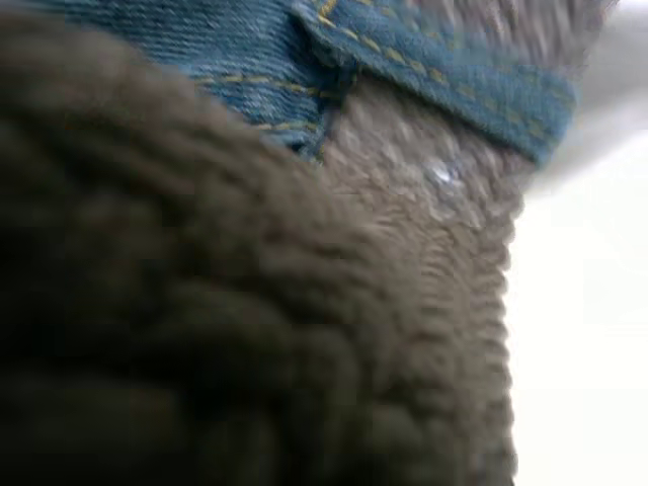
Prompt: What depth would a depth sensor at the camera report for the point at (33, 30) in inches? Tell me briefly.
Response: Maybe 2.9 in.

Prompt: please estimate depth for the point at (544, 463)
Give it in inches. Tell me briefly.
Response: Around 5.4 in.

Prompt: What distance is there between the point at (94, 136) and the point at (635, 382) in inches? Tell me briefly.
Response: Just about 7.9 in.

